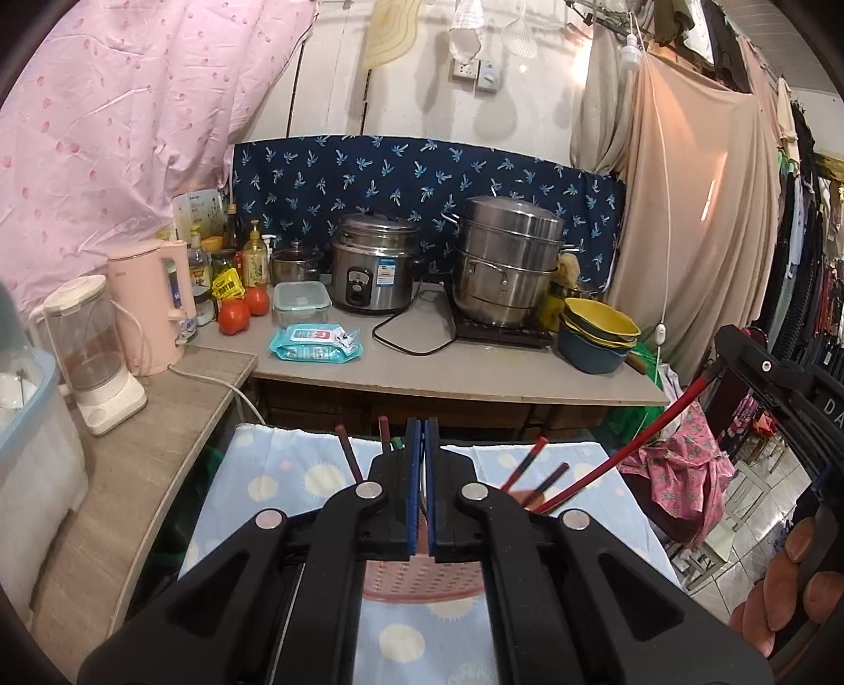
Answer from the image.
**Question:** If the image were spun half a turn in its own plane, would the rice cooker lie to the left or right of the pink kettle?
[A] left
[B] right
**Answer:** A

**Question:** When pixel columns are numbered from the right, which object has the smaller column index, the rice cooker or the pink kettle?
[A] the pink kettle
[B] the rice cooker
**Answer:** B

**Question:** Suppose a depth sensor read the pink kettle as exactly as far away as the rice cooker, and the reading for the rice cooker was accurate. Was the reading for the pink kettle too low or too high?
[A] too high
[B] too low
**Answer:** A

**Question:** Dragging both straight at the camera, does the pink kettle reach it before the rice cooker?
[A] no
[B] yes
**Answer:** B

